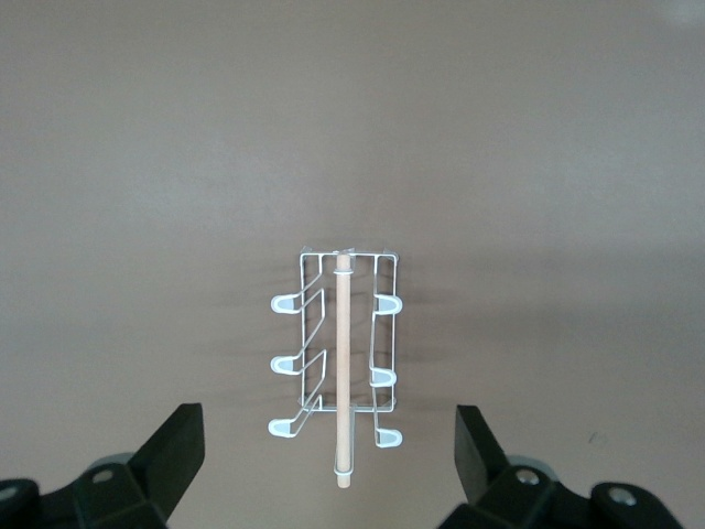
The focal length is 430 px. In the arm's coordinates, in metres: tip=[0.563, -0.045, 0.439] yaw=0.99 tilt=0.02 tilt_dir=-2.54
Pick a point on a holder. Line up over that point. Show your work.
Holder: pixel (338, 351)
Spot straight below the gripper: (352, 310)
Error right in the image ≈ -0.014 m
Error up in the image ≈ -0.042 m
Image right, in the arm's axes = (cos(yaw), sin(yaw)) = (cos(0.99), sin(0.99)) = (0.549, 0.836)
Image up, in the arm's axes = (-sin(yaw), cos(yaw)) = (-0.836, 0.549)
Move = error right × image right + error up × image up = -0.014 × (0.549, 0.836) + (-0.042) × (-0.836, 0.549) = (0.027, -0.035) m
Goal = tip + move = (0.563, -0.045) + (0.027, -0.035) = (0.590, -0.080) m
Length of the move = √(0.027² + (-0.035)²) = 0.044 m
Lined up before moving (within 0.02 m)? 0.044 ≥ 0.02, so no
